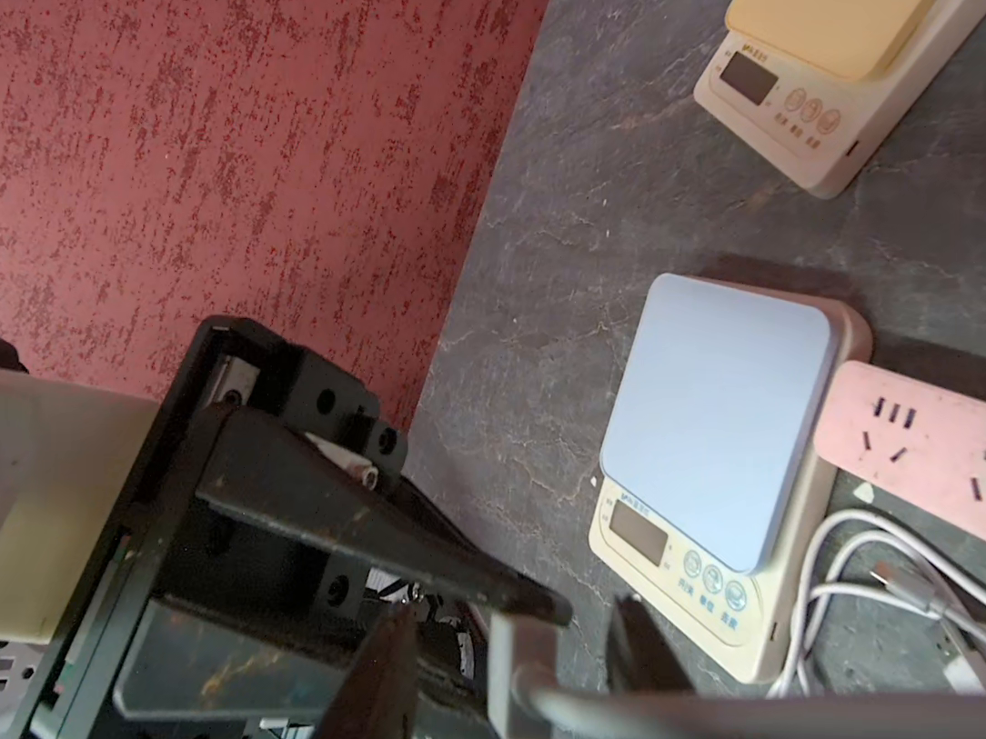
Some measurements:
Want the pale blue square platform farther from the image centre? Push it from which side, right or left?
left
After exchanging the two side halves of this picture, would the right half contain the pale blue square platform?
no
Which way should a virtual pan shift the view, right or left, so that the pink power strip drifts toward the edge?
left
